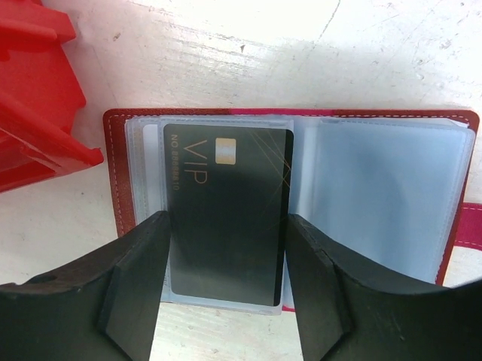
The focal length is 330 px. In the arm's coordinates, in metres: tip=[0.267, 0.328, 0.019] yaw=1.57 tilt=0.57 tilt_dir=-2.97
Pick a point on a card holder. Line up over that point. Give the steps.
Card holder: at (382, 195)
Going straight down, the gripper lands at: (225, 219)
Offset right in the image ≈ 0.067 m
Offset up in the image ≈ 0.014 m
Image right, in the arm's axes = (cos(yaw), sin(yaw)) = (cos(1.57), sin(1.57)) = (0.001, 1.000)
Image up, in the arm's axes = (-sin(yaw), cos(yaw)) = (-1.000, 0.001)
Move = offset right * image right + offset up * image up = 0.067 * (0.001, 1.000) + 0.014 * (-1.000, 0.001) = (-0.014, 0.067) m
Target = tip + move = (0.267, 0.328) + (-0.014, 0.067) = (0.253, 0.395) m
Distance to move = sqrt((-0.014)^2 + 0.067^2) = 0.068 m
Lined up before moving (within 0.02 m)? 0.068 >= 0.02, so no
